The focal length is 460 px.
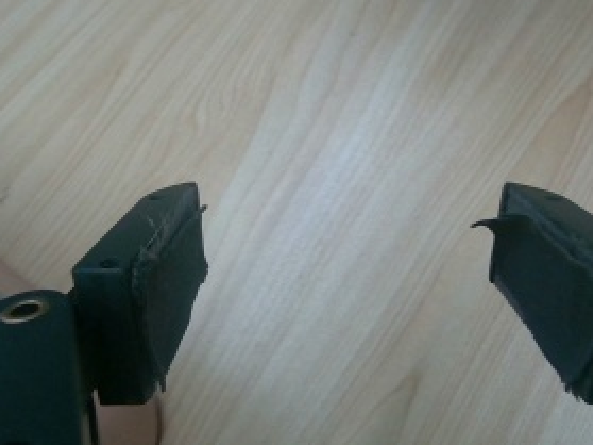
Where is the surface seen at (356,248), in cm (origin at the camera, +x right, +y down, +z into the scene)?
(2.5, 1.1, 19.0)

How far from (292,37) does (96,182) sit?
130 mm

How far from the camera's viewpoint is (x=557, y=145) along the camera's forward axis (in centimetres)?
18.5

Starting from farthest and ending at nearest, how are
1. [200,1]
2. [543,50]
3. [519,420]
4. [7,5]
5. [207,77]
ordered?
1. [7,5]
2. [200,1]
3. [207,77]
4. [543,50]
5. [519,420]

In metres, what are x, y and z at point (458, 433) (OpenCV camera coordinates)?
(0.055, 0.071, 0.153)

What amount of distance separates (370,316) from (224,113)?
0.131 metres

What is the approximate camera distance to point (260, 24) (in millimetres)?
264

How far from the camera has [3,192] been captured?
26.1 cm

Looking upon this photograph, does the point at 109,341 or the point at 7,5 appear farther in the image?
the point at 7,5

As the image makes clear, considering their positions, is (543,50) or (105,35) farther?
(105,35)

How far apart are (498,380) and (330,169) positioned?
4.30 inches

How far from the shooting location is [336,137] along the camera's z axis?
0.708 feet

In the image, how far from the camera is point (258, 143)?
0.744ft

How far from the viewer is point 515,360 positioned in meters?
0.157

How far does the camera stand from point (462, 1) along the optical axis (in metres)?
0.231

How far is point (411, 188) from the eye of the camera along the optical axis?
0.638 ft

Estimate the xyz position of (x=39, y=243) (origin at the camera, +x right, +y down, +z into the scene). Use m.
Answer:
(-0.130, 0.011, 0.238)

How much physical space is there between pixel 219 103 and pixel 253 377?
0.465ft

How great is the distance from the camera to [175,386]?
18.7 cm

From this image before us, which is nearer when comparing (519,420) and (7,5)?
(519,420)

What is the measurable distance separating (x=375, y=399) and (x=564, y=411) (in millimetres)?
62

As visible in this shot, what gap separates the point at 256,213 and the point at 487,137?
0.350ft

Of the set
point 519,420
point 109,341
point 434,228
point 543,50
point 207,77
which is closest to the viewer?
point 109,341
